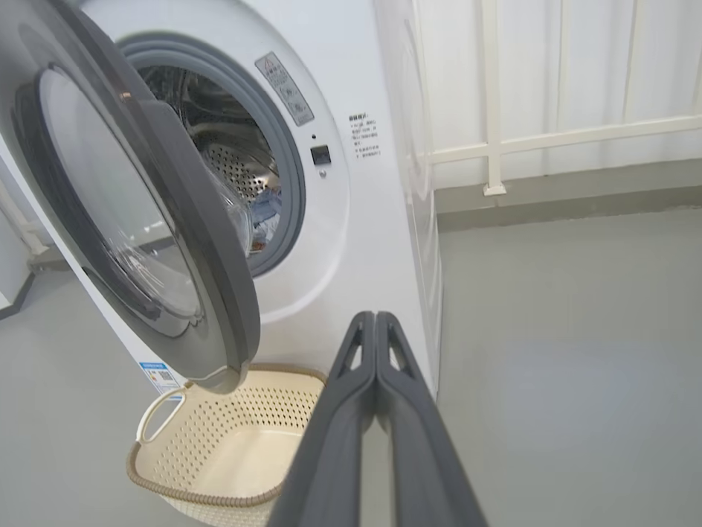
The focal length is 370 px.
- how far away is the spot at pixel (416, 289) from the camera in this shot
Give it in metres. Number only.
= 0.481
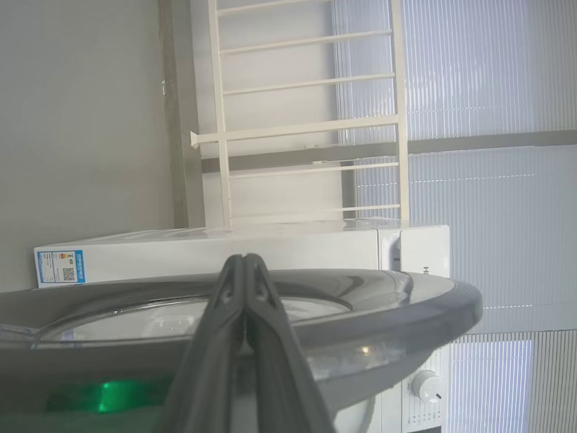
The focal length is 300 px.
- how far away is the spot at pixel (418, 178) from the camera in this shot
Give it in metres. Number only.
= 1.252
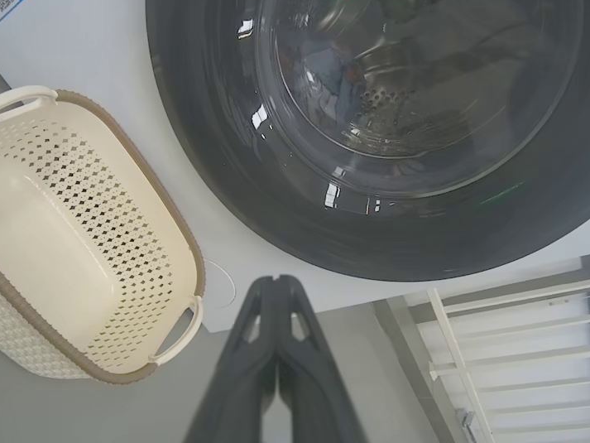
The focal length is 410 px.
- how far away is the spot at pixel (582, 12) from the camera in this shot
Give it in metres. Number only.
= 0.326
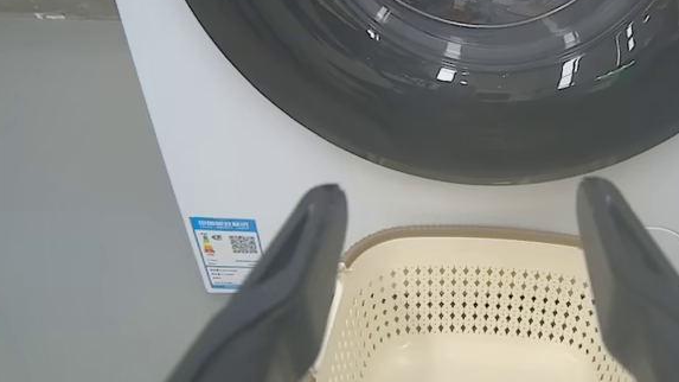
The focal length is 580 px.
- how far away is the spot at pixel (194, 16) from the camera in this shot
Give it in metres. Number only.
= 0.438
